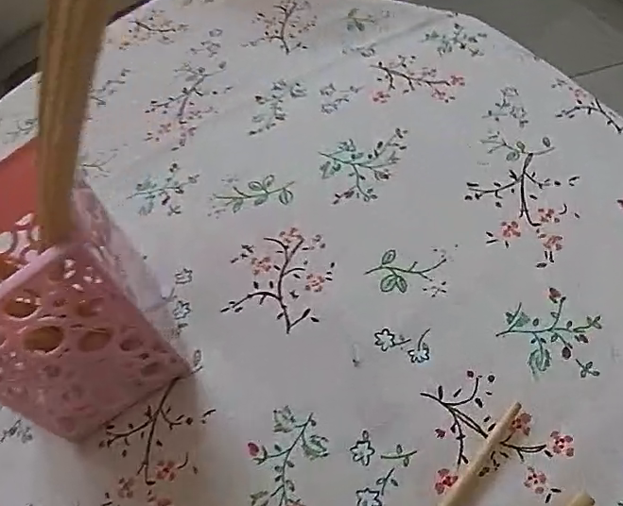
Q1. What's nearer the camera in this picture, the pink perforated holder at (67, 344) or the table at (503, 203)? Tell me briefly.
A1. The closer one is the pink perforated holder.

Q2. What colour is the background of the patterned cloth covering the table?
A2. The background of the cloth is white.

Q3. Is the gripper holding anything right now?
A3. Can't tell; no gripper is visible

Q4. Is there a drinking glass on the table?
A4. No, there isn't

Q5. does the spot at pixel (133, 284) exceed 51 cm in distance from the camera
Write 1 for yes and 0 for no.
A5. 0

